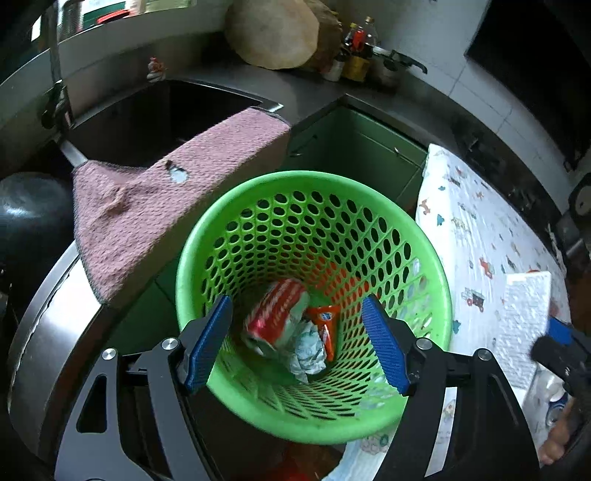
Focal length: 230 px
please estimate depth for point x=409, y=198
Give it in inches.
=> 29.0 inches
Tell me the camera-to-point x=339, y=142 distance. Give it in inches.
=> 28.1 inches
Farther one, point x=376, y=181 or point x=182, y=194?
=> Point x=376, y=181
